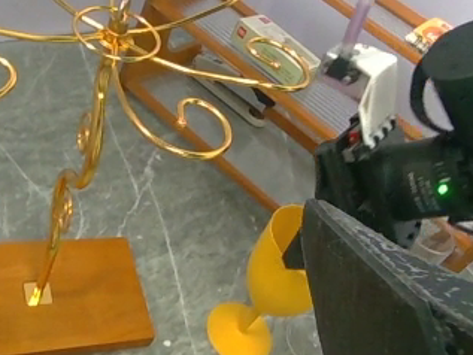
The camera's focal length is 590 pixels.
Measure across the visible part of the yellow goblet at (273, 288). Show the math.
Real size: about 6.3 cm
Opposite edges: (247, 272), (306, 309)
Size in pixels = sqrt((306 - 247)^2 + (309 - 272)^2) = 70 px
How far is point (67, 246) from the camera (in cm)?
60.5
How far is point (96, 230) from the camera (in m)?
0.659
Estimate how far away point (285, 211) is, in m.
0.537
